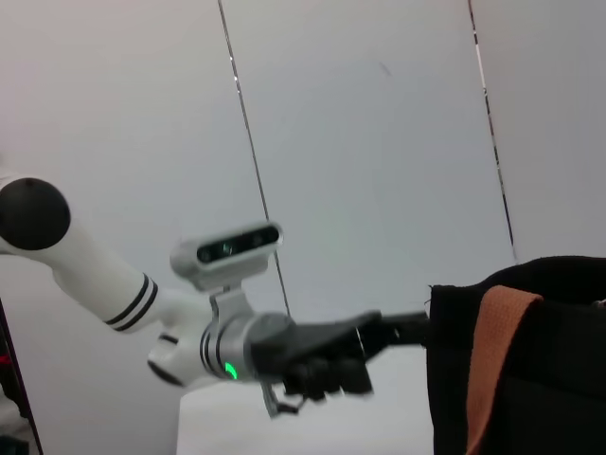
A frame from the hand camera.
What depth would a depth sensor at the camera report for the point at [560, 16]?
91.2 centimeters.

How far is the point at [139, 45] from me, looking through this camera?
I'd estimate 86.0 centimeters.

quick q: the point at [138, 93] under 200 centimeters from the cam?
Yes.

